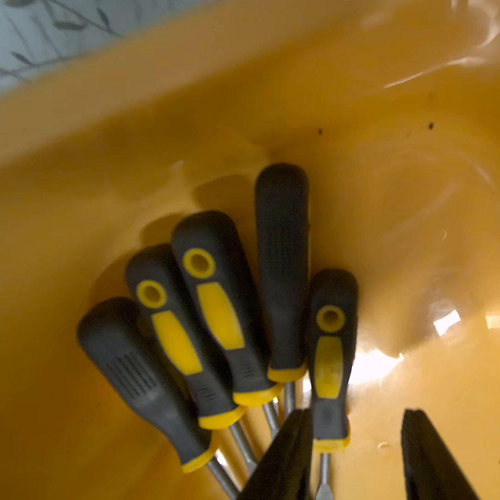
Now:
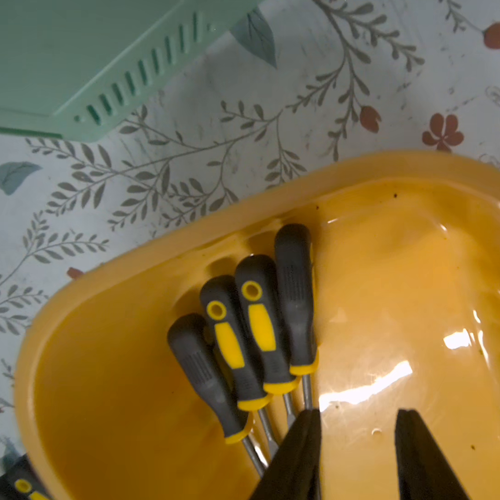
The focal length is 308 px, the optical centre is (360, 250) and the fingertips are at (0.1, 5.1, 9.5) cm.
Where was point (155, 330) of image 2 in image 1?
[58, 321]
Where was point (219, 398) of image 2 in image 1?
[168, 413]
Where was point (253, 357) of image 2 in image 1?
[213, 357]
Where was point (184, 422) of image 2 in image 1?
[121, 443]
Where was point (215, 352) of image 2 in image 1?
[157, 350]
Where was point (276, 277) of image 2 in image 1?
[245, 242]
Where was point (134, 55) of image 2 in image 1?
out of view
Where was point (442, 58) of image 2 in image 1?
out of view
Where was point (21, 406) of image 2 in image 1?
out of view
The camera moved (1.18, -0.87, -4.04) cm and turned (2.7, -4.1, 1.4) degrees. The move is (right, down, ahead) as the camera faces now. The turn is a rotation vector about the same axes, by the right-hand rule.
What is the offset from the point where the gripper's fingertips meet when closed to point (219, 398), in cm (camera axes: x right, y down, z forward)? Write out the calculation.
Same point in image 1: (168, 413)
Lens distortion: small
Without the rotation = (168, 413) rotated by (-2.7, 4.1, -1.4) degrees = (197, 429)
Disparity in y = 429 − 398 = 31 px
Pixels from centre = 429 − 250 = 179 px
Depth = (focal length × move down − pixels from centre × move ahead) / disparity = (308 × (-0.87) − 179 × (-4.04)) / 31 = (-267.96 − (-723.16)) / 31 = 455.2 / 31 = 14.7 cm
Right of the camera ≈ -6.7 cm
Down from the camera ≈ 6.6 cm
Offset = (right, down, depth) − fingertips = (-6.7, 6.6, 14.7) − (0.1, 5.1, 9.5) = (-6.8, 1.5, 5.2) cm
Between the fingers? no
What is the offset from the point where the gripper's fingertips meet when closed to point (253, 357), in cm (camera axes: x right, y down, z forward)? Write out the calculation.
Same point in image 1: (213, 357)
Lens distortion: small, but non-square pixels can throw off triangulation
Depth by eye ≈ 14.3 cm
Right of the camera ≈ -5.0 cm
Down from the camera ≈ 4.6 cm
Offset = (right, down, depth) − fingertips = (-5.0, 4.6, 14.3) − (0.1, 5.1, 9.5) = (-5.1, -0.5, 4.8) cm
Between the fingers? no
